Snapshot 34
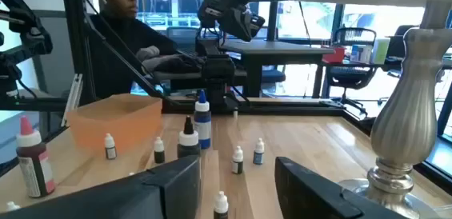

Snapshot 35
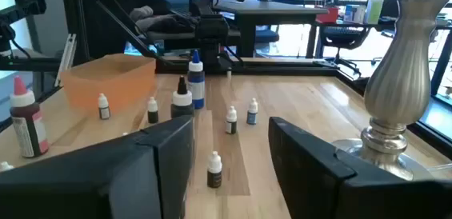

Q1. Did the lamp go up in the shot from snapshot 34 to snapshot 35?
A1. Yes.

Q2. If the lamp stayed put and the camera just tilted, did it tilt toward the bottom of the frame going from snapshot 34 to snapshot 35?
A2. Yes.

